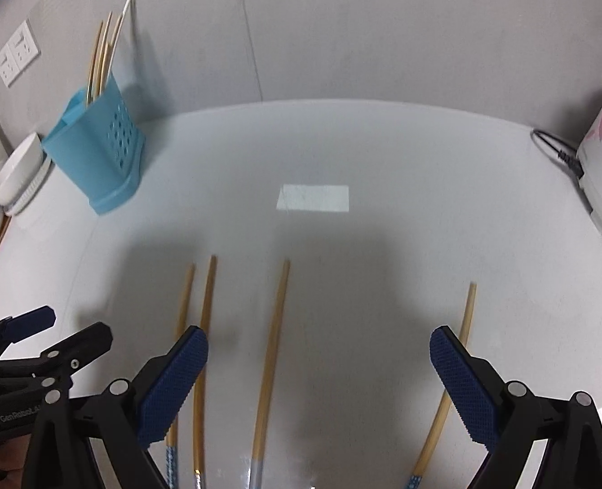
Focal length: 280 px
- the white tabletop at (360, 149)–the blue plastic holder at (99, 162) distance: 0.300 m
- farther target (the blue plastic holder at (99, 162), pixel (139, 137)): pixel (139, 137)
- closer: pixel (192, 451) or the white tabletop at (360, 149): pixel (192, 451)
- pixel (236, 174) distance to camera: 0.293 m
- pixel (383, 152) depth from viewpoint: 0.288 m
